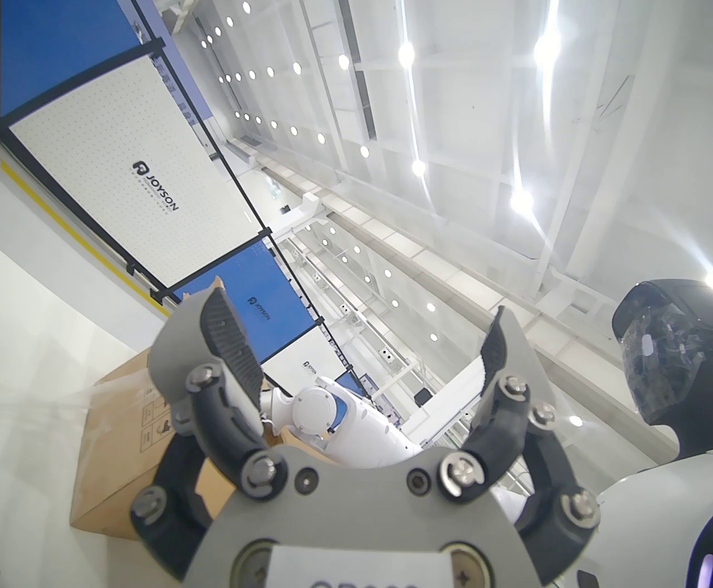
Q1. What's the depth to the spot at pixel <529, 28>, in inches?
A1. 106.4

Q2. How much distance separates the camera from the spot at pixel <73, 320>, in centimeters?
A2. 45.4

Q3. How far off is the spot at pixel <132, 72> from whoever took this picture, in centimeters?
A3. 151.1

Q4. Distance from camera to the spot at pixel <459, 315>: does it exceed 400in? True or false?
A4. False

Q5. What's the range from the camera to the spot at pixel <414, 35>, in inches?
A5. 144.6

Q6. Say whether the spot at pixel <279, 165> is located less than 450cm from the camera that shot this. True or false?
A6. False

